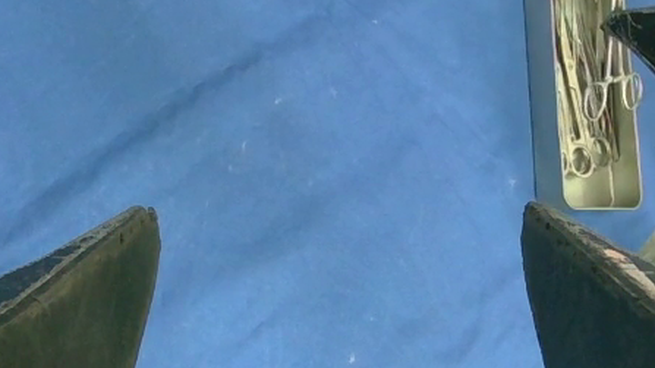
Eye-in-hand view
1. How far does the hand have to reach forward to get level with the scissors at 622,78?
11.5 inches
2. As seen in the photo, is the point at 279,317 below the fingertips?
yes
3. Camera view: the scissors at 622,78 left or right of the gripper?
right
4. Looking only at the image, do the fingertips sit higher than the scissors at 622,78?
no
